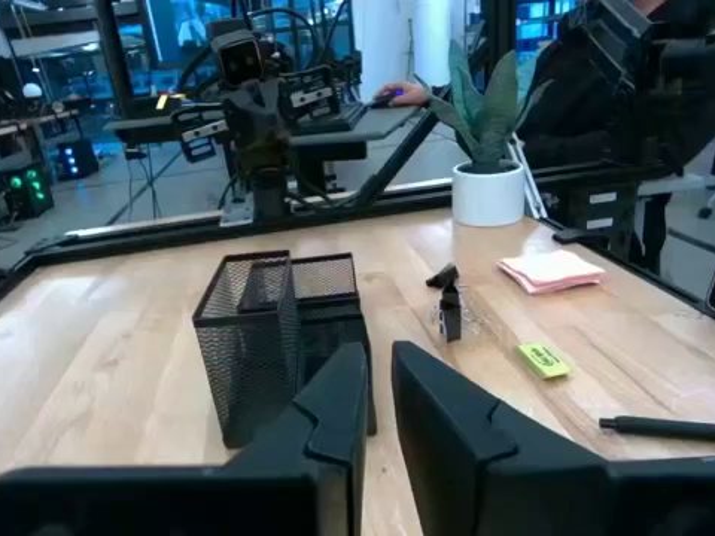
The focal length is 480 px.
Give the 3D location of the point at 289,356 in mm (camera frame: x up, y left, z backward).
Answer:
(-57, 44, -309)

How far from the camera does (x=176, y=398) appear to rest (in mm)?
370

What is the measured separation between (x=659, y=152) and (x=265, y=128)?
63.5cm

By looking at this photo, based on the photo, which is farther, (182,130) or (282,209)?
(282,209)

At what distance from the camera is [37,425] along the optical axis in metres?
0.35

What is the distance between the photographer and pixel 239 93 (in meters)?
0.50

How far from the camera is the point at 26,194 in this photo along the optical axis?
3896mm

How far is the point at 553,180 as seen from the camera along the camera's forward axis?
763 mm

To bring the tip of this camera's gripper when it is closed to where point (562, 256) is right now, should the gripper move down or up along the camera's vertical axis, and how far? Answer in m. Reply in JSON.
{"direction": "up", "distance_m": 0.032}

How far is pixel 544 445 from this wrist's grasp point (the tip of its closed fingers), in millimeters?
52

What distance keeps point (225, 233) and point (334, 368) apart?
65.0 centimetres

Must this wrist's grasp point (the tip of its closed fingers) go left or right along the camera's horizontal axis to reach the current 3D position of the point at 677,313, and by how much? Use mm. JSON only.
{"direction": "right", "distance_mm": 266}

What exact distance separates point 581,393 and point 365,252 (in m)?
0.33

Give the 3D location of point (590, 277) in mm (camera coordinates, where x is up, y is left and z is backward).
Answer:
(-10, -224, -479)

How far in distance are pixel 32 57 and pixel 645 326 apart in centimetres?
531.8

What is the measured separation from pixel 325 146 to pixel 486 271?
0.65 m

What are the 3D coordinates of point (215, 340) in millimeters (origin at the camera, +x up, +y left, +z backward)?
(-44, 86, -286)

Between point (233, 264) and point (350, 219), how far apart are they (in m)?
0.40

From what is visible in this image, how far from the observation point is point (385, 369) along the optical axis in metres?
0.38

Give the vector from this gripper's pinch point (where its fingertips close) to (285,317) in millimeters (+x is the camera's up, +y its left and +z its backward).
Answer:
(-11, 49, -192)

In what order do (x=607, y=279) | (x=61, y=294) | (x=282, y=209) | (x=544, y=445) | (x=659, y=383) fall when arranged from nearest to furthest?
(x=544, y=445)
(x=659, y=383)
(x=607, y=279)
(x=61, y=294)
(x=282, y=209)

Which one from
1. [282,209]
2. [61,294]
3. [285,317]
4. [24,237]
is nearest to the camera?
[285,317]

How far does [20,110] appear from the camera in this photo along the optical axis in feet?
13.46

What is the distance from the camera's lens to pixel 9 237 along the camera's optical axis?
11.556ft

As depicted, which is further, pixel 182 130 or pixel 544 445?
pixel 182 130

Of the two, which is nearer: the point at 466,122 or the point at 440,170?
the point at 466,122

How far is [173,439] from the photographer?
0.33 meters
